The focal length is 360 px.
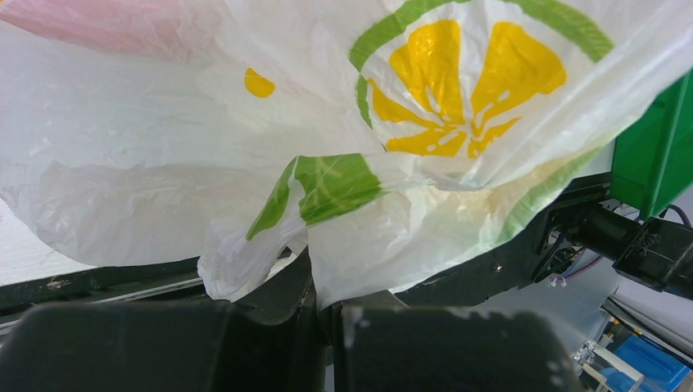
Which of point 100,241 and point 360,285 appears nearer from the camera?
point 360,285

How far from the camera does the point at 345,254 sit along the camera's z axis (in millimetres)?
91

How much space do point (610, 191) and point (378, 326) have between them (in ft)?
2.124

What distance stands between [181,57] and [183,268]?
144mm

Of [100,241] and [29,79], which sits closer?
[29,79]

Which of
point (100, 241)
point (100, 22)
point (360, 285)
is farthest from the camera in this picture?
point (100, 241)

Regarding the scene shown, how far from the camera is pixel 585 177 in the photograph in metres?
0.484

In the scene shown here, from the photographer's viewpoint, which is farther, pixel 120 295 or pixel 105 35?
pixel 120 295

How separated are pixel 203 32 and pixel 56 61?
7.2cm

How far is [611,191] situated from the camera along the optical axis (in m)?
0.536

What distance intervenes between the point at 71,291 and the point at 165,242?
63 millimetres

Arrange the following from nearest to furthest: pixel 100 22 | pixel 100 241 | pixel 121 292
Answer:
pixel 100 22
pixel 100 241
pixel 121 292

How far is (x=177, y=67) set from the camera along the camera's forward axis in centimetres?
19.5

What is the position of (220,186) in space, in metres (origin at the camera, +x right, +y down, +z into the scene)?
(-0.080, -0.006, 0.226)

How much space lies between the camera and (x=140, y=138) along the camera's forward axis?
198mm

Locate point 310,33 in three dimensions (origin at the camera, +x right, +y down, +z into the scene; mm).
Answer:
(-22, -98, 214)

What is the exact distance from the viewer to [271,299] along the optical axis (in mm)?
80

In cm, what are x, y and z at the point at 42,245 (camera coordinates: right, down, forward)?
(-17.5, 2.8, 20.0)

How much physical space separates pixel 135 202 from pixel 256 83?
0.336 feet

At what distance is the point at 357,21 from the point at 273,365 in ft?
0.679

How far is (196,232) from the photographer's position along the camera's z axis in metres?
0.235

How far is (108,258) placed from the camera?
0.714 ft

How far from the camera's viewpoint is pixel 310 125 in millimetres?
231
